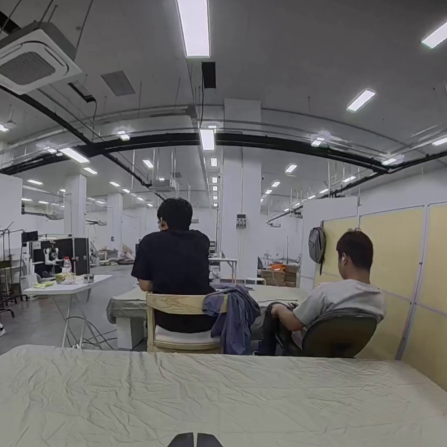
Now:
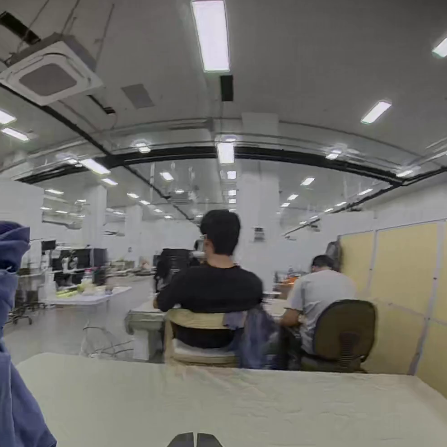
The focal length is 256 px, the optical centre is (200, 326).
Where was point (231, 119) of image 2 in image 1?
[214, 106]
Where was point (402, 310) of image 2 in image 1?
[388, 295]
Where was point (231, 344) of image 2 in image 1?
[212, 329]
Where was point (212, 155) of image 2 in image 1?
[194, 142]
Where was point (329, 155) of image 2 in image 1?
[313, 142]
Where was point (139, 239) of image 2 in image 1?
[121, 228]
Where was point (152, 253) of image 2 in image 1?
[134, 241]
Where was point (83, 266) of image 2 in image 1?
[64, 256]
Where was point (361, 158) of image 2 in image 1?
[345, 146]
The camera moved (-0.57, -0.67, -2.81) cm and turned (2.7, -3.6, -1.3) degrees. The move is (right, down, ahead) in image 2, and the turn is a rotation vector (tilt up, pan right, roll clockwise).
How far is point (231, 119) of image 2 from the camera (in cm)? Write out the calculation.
In image 1: (214, 106)
Lens distortion: too large to triangulate
Depth by eye ≈ 552.2 cm
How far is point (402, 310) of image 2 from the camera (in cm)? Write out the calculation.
In image 1: (388, 295)
Lens distortion: too large to triangulate
Depth by eye ≈ 156.0 cm
